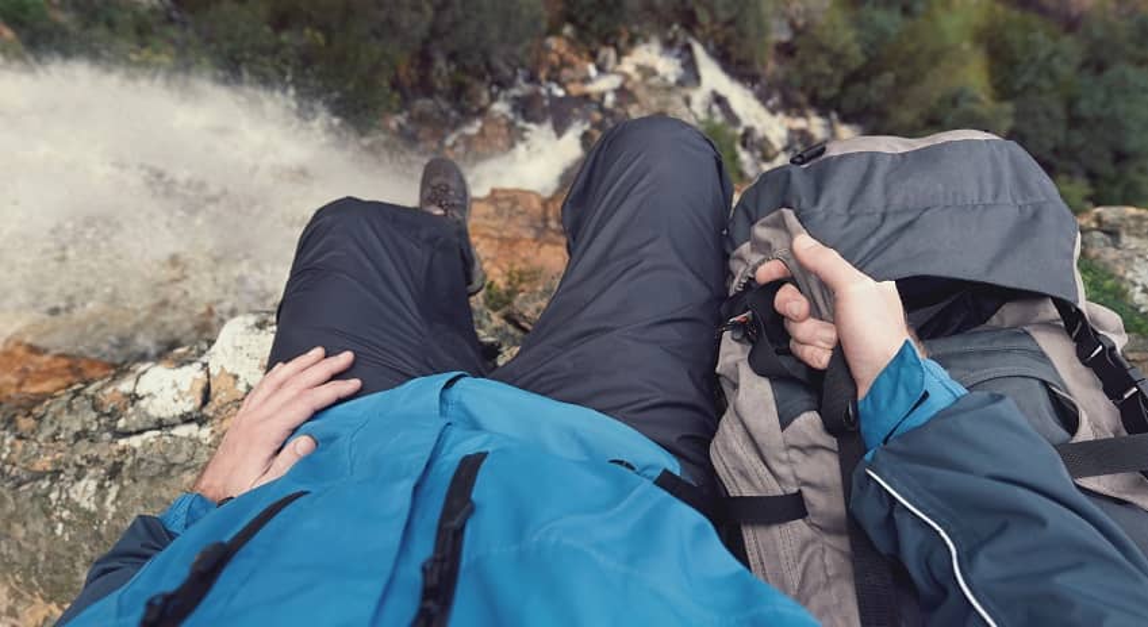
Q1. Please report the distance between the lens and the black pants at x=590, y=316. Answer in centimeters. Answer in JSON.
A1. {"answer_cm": 77.5}

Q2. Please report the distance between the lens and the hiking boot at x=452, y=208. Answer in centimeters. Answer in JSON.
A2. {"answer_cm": 130.4}

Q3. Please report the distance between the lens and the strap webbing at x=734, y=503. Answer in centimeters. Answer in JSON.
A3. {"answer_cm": 65.3}

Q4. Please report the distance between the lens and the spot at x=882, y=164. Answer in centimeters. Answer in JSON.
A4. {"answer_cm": 70.9}

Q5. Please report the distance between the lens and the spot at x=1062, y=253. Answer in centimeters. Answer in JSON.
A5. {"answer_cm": 64.0}

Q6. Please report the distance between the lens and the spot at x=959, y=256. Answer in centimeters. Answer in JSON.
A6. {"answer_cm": 64.5}

